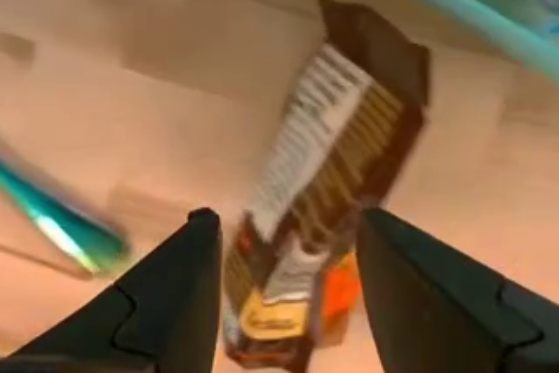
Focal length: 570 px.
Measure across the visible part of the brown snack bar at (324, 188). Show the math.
True size ≈ 11.6 cm
Edge pixels: (259, 367), (386, 22)
Apparent size = √((386 - 259)² + (367 - 22)²) = 368 px
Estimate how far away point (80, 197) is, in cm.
22.6
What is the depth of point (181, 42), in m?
0.211
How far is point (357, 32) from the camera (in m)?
0.171
